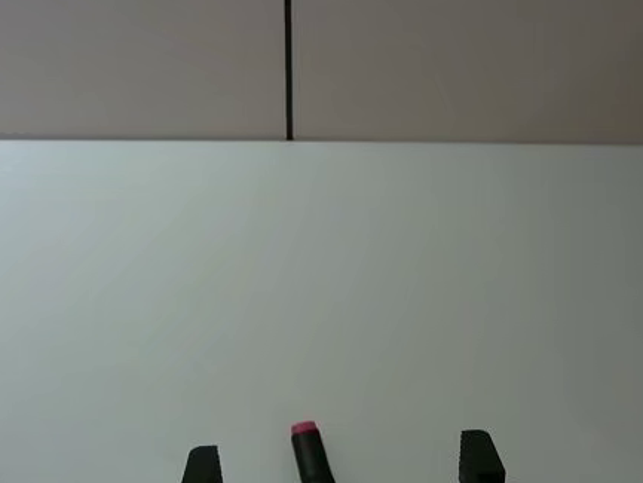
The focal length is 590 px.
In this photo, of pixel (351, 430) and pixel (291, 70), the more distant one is pixel (291, 70).
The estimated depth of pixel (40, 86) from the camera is 396 mm.
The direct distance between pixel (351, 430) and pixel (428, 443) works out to 39 mm.
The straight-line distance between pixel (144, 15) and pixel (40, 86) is 93 mm.
